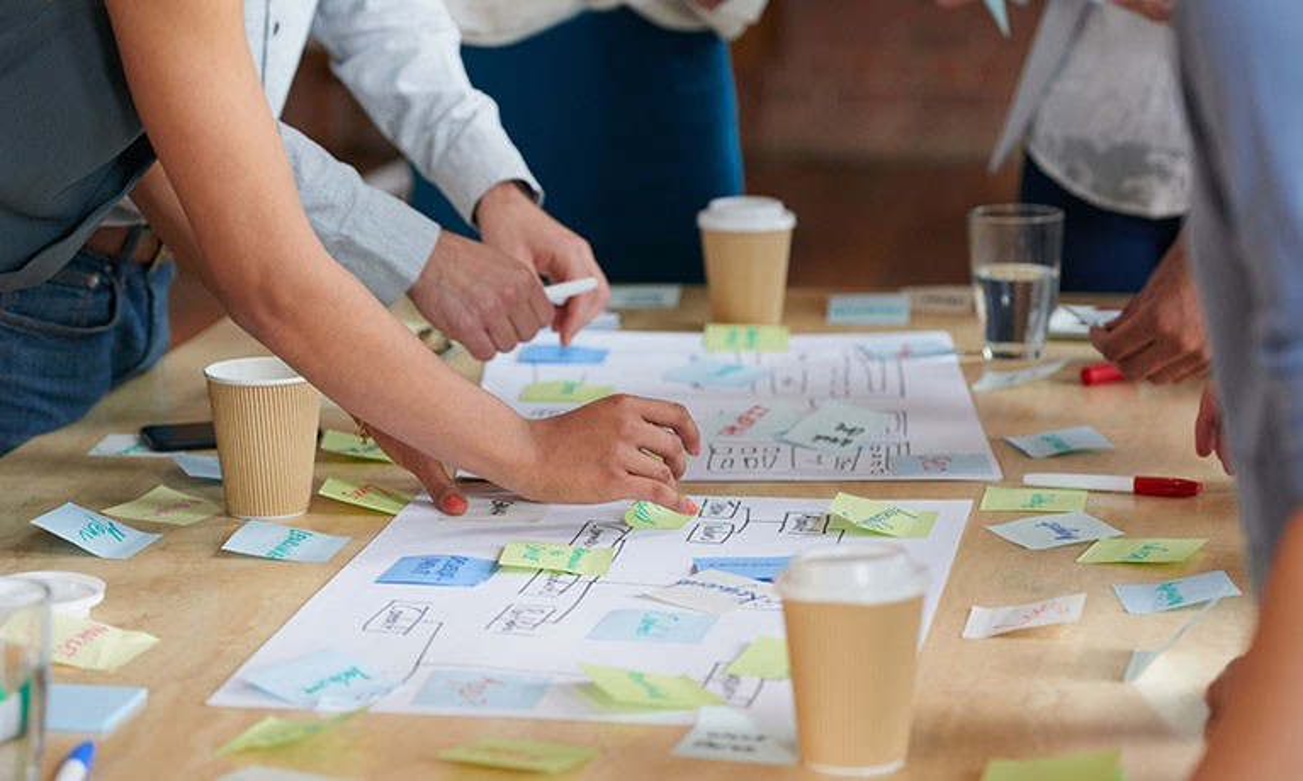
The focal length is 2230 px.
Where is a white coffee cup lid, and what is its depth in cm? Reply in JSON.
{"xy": [851, 574], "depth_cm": 122.9}
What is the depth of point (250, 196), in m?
1.486
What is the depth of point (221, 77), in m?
1.459
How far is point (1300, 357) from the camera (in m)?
1.089
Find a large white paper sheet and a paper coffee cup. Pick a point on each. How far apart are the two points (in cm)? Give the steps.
Large white paper sheet: pixel (561, 610), depth ≈ 152.2 cm
Paper coffee cup: pixel (853, 654), depth ≈ 124.6 cm
Gap across the image ≈ 17.4 cm
Depth gap = 152.2 - 124.6 = 27.6 cm
Total distance = √(gap across the image² + depth gap²) = √(17.4² + 27.6²) = 32.6 cm
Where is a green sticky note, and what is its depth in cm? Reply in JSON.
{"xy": [520, 754], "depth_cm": 130.7}
